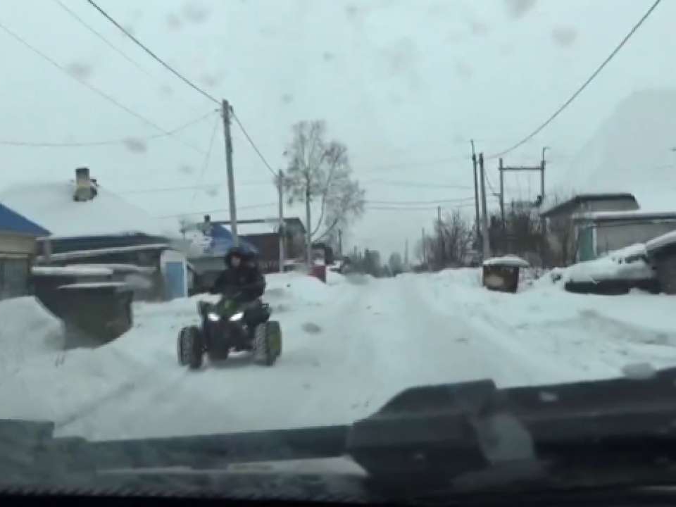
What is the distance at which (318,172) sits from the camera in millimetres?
26173

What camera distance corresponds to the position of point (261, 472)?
13.8 feet

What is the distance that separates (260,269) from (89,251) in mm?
14960

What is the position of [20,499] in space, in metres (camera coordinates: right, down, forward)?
(-1.22, 0.94, 3.97)

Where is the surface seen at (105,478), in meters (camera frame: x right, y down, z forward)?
(-0.94, 0.91, 4.18)

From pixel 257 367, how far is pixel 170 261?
19366 mm

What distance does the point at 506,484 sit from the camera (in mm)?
3878

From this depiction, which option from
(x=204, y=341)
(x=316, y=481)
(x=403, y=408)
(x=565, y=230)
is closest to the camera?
(x=316, y=481)

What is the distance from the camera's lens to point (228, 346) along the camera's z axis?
13182 millimetres

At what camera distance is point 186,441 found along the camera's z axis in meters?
5.10

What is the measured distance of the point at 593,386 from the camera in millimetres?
4993

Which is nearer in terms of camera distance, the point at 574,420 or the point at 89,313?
the point at 574,420

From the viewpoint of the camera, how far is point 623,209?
39.9 metres

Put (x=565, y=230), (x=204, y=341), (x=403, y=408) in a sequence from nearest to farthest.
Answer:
(x=403, y=408)
(x=204, y=341)
(x=565, y=230)

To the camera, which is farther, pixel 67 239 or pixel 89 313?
pixel 67 239

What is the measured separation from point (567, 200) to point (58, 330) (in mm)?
33648

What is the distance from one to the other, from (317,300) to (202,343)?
16.5m

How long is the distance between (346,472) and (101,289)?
1321 cm

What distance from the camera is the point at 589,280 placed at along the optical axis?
3160 centimetres

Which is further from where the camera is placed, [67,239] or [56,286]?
[67,239]

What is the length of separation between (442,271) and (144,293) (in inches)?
1503

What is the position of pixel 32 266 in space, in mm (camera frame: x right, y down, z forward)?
(-7091, 302, 23974)

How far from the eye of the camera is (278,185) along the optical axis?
3427 cm
